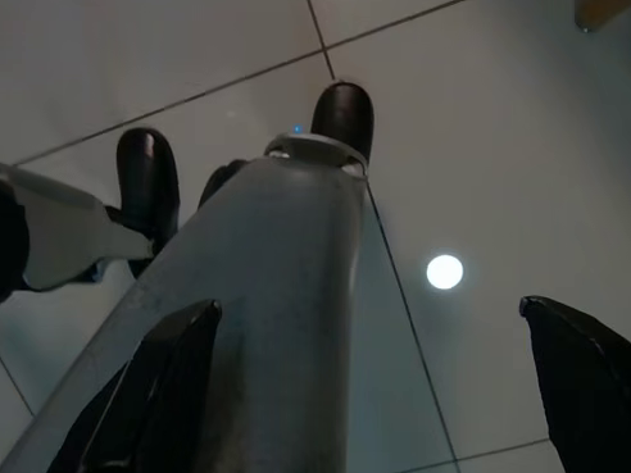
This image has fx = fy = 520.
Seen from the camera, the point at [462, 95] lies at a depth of 664 mm.
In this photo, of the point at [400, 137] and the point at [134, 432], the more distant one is the point at [400, 137].
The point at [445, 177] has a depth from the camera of 693 mm.
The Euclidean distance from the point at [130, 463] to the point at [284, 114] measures 647 mm.
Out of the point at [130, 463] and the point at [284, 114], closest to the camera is the point at [130, 463].
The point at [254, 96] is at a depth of 689 mm.
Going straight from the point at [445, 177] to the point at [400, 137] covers 81 mm.
